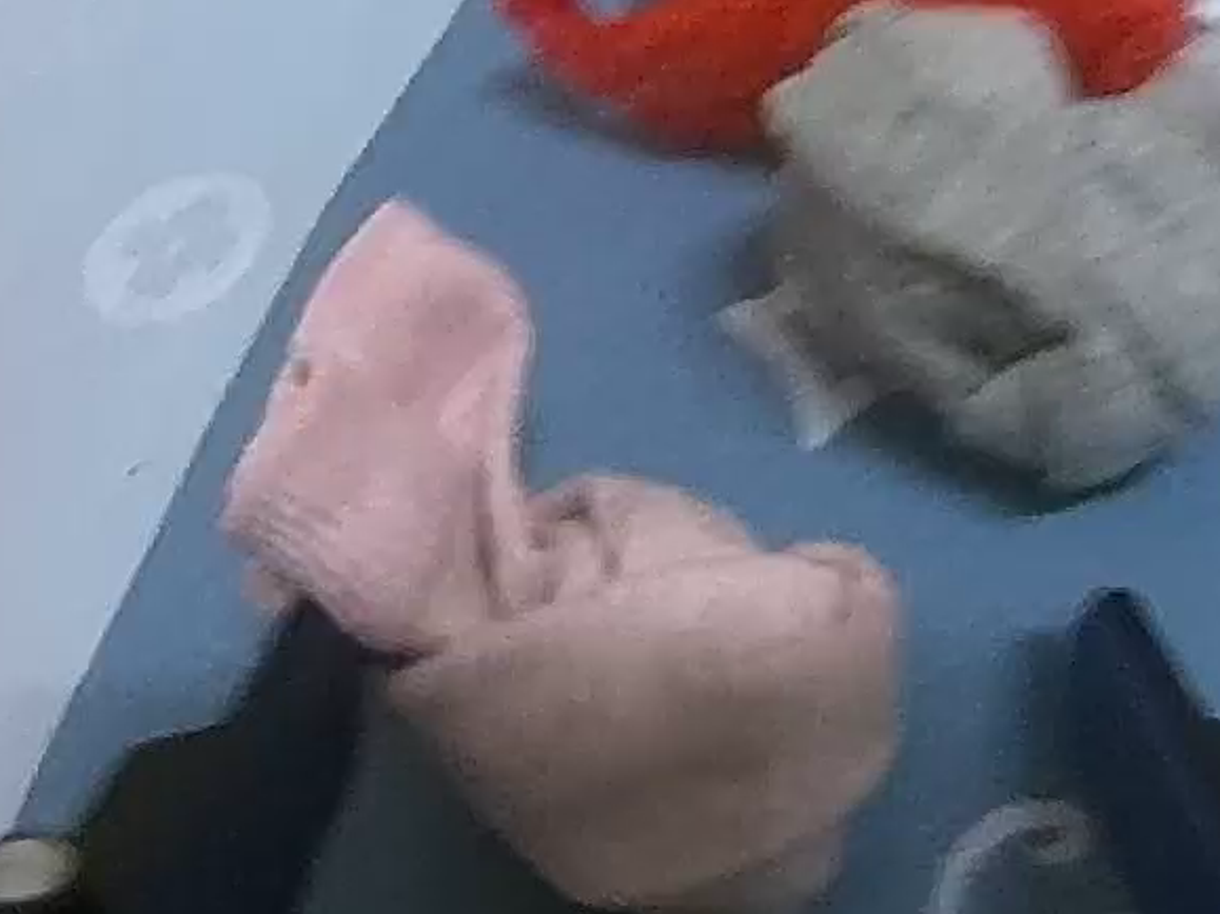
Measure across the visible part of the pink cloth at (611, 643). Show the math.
Actual size: about 6.4 cm
Edges: (278, 381), (843, 825)
Size in pixels = sqrt((843 - 278)^2 + (825 - 381)^2) = 719 px
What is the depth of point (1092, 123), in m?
0.121
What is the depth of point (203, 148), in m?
0.207
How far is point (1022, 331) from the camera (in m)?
0.120
